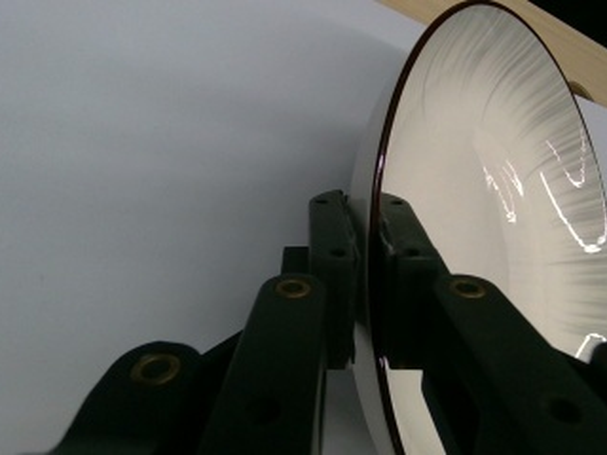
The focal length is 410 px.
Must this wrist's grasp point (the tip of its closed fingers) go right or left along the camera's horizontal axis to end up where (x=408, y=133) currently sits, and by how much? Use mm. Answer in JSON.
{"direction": "right", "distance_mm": 27}

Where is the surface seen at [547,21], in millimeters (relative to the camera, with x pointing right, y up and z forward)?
(196, 165, 317)

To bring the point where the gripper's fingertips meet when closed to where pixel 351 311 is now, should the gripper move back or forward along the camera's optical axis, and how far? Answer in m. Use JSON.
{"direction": "back", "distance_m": 0.028}

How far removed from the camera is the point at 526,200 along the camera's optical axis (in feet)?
0.642

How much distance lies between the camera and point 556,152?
19.4cm

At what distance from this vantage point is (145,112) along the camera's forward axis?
13.9 centimetres

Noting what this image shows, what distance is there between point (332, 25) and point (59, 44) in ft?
0.361

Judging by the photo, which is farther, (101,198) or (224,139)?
(224,139)

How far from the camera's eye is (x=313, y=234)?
94 mm

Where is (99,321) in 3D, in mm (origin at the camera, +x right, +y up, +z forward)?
(-57, -26, 119)

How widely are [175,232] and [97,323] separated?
3.4cm

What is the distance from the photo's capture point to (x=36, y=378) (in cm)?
10.9

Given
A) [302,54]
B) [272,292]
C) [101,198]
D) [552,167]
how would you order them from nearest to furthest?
[272,292], [101,198], [302,54], [552,167]

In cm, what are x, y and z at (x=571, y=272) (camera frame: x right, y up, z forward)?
(13.0, -2.2, 19.0)

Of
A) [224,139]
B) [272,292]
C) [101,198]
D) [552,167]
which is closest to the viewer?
[272,292]

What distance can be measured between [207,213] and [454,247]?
109 mm

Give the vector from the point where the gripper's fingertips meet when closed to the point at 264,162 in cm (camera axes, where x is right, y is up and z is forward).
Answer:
(-3.1, 3.2, 4.1)

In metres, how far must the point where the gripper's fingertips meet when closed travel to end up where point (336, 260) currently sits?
0.031

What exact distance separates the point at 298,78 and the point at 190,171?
6.3 centimetres

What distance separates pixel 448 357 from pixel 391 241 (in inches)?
1.09

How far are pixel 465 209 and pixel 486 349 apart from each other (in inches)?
5.53

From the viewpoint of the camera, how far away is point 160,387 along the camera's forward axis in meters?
0.057

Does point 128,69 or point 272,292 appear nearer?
point 272,292

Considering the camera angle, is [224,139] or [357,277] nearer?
[357,277]

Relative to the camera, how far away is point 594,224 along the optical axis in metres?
0.192

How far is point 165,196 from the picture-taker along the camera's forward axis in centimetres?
13.5

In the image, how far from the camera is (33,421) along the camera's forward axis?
0.107m
